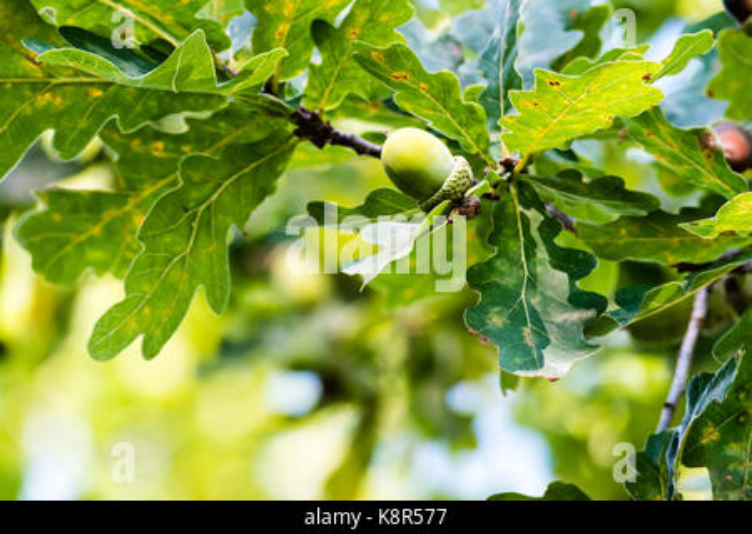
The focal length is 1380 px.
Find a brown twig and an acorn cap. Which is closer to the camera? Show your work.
Brown twig: at (685, 357), depth ~ 42.2 cm
Acorn cap: at (452, 186), depth ~ 35.9 cm
Compare the depths: 35.9 < 42.2
Answer: acorn cap
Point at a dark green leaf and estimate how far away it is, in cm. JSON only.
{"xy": [532, 292], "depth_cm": 37.0}
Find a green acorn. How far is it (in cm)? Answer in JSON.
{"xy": [425, 167], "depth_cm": 35.4}
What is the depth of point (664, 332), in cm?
48.5
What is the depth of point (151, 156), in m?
0.41
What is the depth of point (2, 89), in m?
0.37
